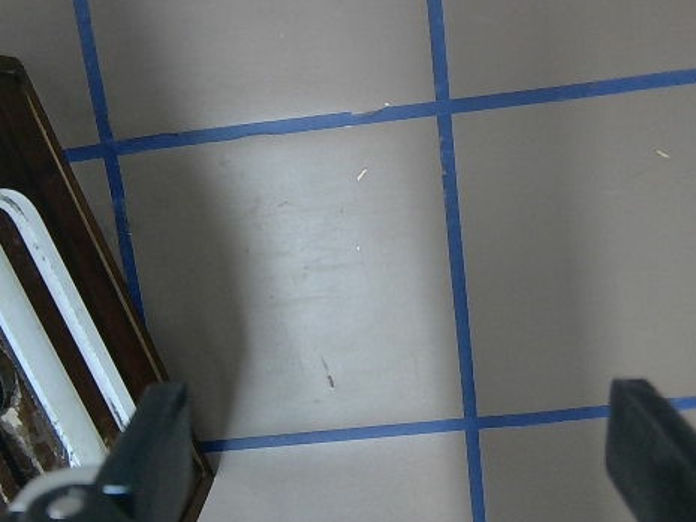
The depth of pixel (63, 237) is 0.457 metres.
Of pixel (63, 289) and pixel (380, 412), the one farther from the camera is pixel (380, 412).
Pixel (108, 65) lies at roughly 0.476 metres from the camera.
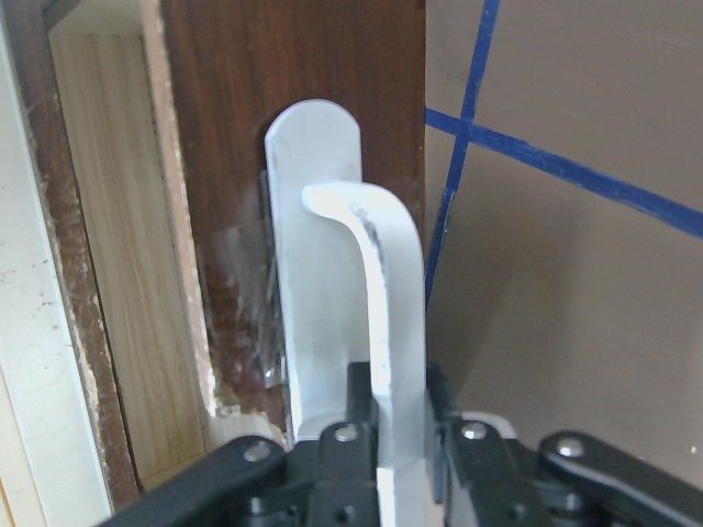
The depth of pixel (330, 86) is 0.137 metres.
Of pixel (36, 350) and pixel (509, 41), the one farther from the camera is pixel (509, 41).
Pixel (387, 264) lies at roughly 0.120 metres from the camera.
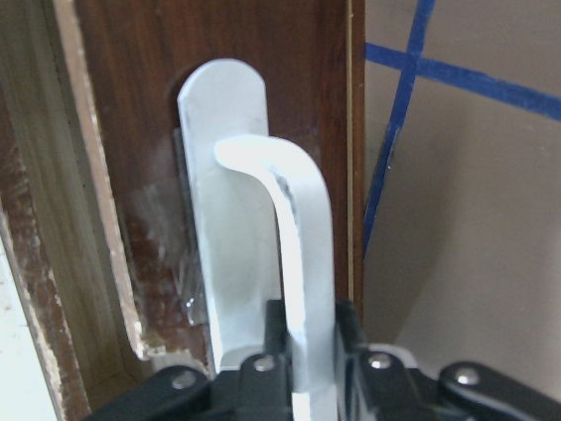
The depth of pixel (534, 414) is 0.091 metres.
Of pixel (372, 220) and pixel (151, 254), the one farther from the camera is pixel (372, 220).
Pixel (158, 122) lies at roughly 0.122 metres from the camera.
